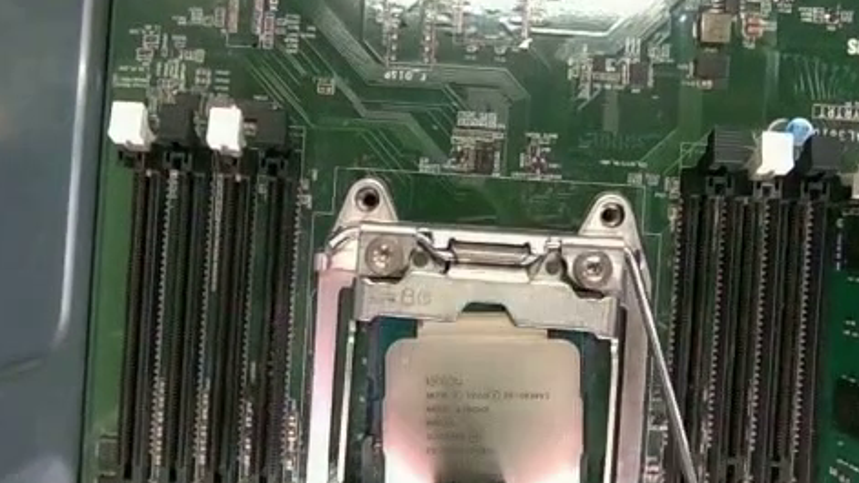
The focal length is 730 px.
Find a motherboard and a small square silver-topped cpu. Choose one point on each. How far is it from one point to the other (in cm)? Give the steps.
Motherboard: at (469, 66), depth ≈ 16.7 cm
Small square silver-topped cpu: at (482, 407), depth ≈ 15.3 cm
Difference across the image ≈ 7.5 cm
Depth difference = 16.7 − 15.3 = 1.4 cm
Straight-line distance = √(difference across the image² + depth difference²) = √(7.5² + 1.4²) = 7.6 cm
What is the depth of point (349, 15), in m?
0.167
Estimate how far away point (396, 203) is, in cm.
16.7
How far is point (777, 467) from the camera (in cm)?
16.1
